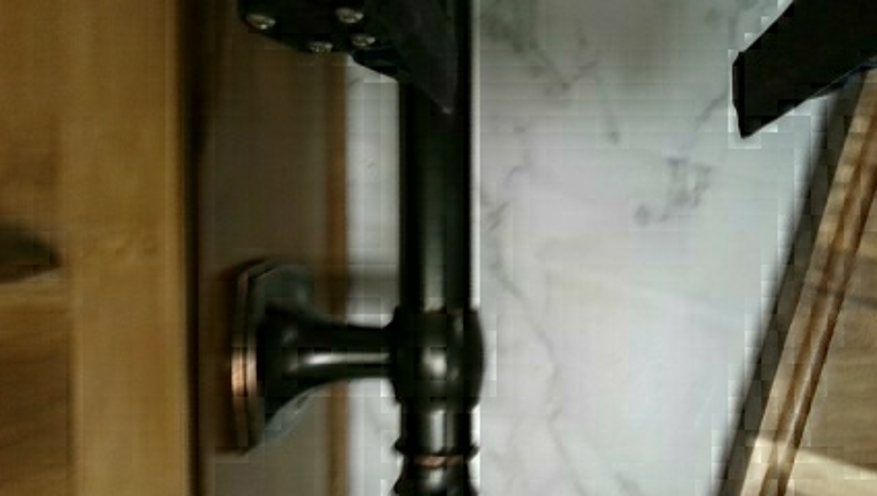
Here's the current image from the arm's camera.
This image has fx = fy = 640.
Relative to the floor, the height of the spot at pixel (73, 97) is 0.128m.
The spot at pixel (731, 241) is 0.000m above the floor.
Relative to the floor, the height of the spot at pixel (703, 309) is 0.000m.
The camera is 0.252m above the floor.
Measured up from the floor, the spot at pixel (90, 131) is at 0.128m.
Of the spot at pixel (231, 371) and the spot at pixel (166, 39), the spot at pixel (166, 39) is higher.
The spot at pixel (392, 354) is 0.081m above the floor.
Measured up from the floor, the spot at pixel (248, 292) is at 0.099m.
